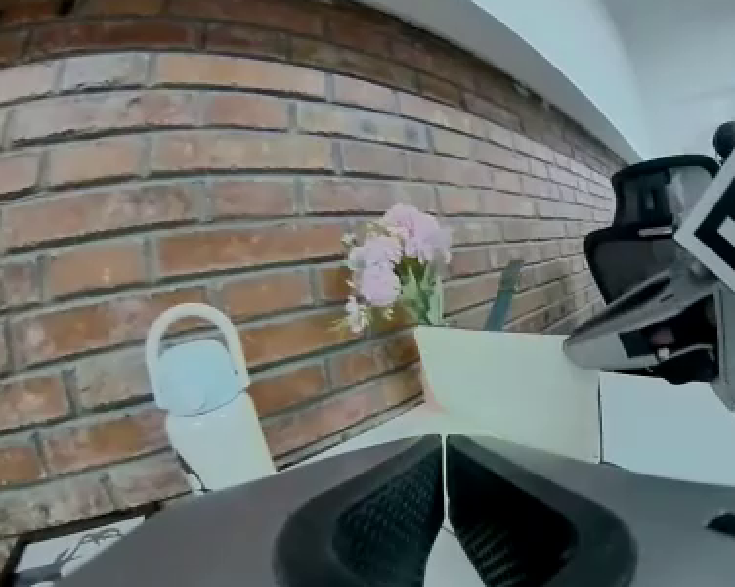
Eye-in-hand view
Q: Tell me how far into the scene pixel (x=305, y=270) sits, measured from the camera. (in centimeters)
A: about 38.8 cm
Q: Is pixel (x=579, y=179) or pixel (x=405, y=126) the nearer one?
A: pixel (x=405, y=126)
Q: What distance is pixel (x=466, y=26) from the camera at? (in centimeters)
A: about 42.8 cm
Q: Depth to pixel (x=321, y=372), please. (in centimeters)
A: about 39.3 cm
